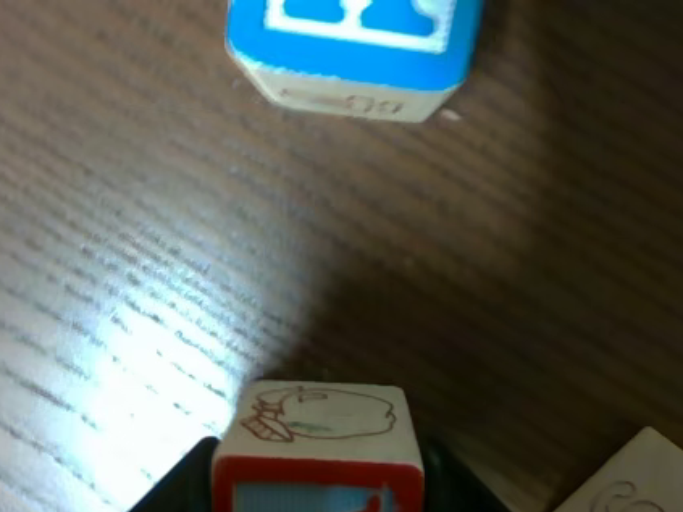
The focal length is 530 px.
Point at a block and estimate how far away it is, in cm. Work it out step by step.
Position in the image: (317, 467)
Edge pixels: (212, 481), (422, 481)
Apparent size = 422 − 212 = 210 px
Real size ≈ 2.9 cm
Depth = focal length × real size / apparent size = 530 × 2.9 / 210 = 7.3 cm
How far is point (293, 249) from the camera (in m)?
0.097
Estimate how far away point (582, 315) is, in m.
0.095
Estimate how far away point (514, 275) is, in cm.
9.5
